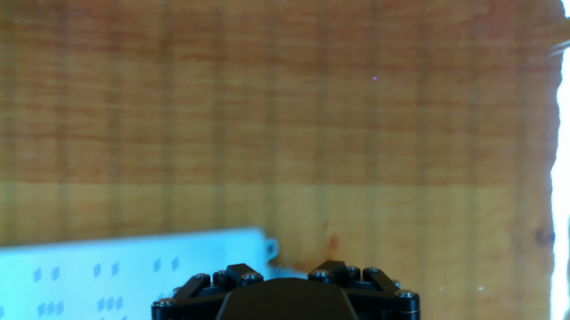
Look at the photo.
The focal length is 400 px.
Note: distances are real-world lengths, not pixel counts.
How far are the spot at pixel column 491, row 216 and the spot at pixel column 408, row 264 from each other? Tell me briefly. Straight line: 7.7 cm.
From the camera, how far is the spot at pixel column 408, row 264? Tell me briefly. Its depth is about 32.1 cm.
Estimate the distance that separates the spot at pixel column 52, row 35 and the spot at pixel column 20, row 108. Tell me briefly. The distance is about 6.1 cm.
